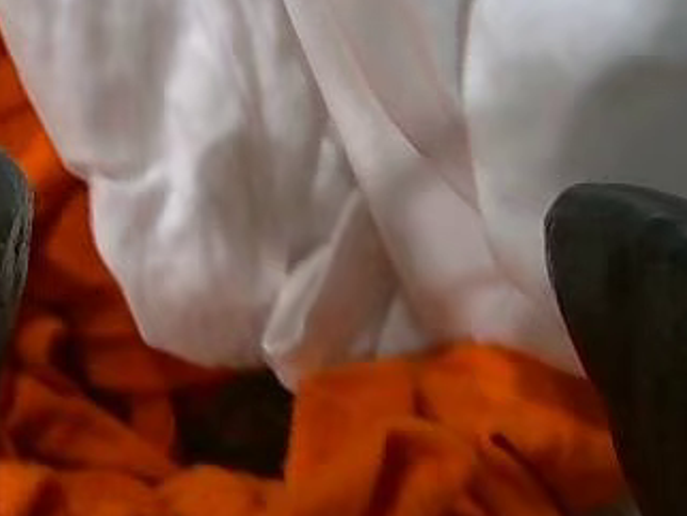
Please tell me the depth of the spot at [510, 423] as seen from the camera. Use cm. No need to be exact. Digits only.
15
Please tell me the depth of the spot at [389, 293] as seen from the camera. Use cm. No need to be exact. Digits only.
17
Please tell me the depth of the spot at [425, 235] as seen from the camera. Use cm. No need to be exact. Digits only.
15
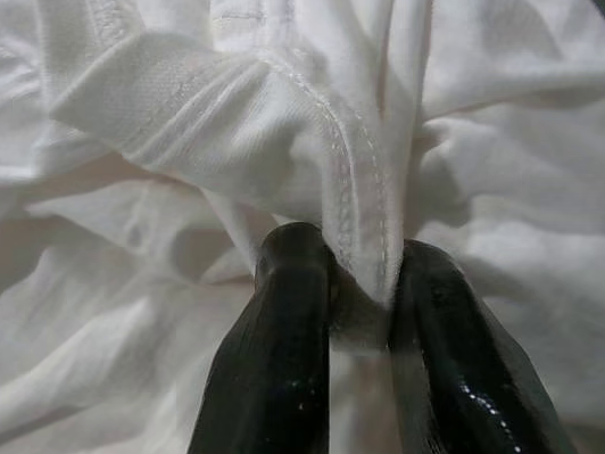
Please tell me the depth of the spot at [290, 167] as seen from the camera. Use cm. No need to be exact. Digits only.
8
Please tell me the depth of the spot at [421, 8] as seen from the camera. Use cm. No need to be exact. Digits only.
11
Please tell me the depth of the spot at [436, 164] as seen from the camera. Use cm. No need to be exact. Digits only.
10
